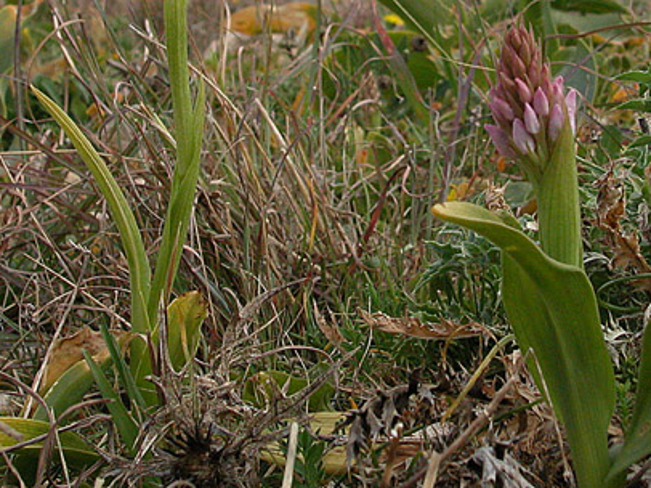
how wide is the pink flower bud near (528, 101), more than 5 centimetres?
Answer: no
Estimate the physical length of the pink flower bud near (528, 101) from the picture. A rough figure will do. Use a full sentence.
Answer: Taking its longest dimension, the pink flower bud near (528, 101) measures about 4 centimetres.
